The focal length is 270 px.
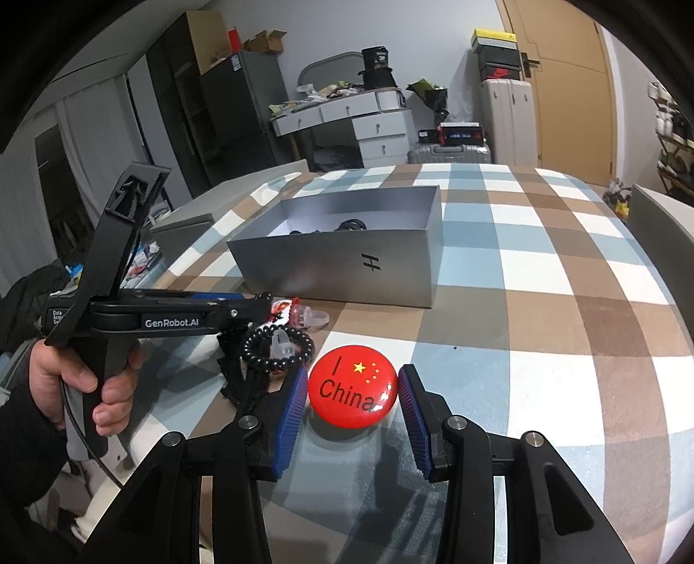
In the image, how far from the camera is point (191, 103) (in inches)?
64.01

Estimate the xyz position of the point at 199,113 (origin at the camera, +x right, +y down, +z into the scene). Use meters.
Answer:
(-1.422, -1.729, 1.703)

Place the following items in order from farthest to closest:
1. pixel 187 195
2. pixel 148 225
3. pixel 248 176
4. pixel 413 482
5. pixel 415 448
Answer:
pixel 187 195, pixel 148 225, pixel 248 176, pixel 413 482, pixel 415 448

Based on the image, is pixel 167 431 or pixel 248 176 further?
pixel 248 176

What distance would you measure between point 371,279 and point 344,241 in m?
0.035

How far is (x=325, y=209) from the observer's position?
0.276 metres

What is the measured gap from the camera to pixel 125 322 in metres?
0.101

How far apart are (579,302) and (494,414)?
0.125 m

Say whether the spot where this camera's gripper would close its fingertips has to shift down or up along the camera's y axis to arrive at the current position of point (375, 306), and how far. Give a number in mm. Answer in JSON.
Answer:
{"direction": "up", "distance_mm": 33}

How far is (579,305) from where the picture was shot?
155 millimetres

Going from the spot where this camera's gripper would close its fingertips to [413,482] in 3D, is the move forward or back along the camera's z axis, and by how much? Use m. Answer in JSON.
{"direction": "back", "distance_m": 0.024}

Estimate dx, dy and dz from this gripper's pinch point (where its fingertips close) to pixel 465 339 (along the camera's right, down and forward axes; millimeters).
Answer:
(72, -11, 34)

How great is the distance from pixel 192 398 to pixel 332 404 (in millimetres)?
134

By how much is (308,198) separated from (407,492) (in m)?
0.276

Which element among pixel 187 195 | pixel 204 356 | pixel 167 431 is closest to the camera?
pixel 167 431

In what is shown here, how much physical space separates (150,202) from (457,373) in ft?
0.677

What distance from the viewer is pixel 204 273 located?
34.2 cm

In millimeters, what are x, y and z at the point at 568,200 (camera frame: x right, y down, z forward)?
(330, -156, 291)

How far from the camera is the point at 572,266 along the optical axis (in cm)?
18.7

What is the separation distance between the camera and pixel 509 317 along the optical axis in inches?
6.58

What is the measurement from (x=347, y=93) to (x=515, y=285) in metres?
1.805

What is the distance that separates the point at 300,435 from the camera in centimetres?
13.8

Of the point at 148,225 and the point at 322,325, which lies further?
the point at 148,225

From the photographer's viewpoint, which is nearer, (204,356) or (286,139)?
(204,356)

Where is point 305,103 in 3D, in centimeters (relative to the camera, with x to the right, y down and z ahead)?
(-33.4, -136.6, 145.5)

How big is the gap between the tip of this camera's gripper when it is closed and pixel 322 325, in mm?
83

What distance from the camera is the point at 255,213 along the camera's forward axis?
511 mm
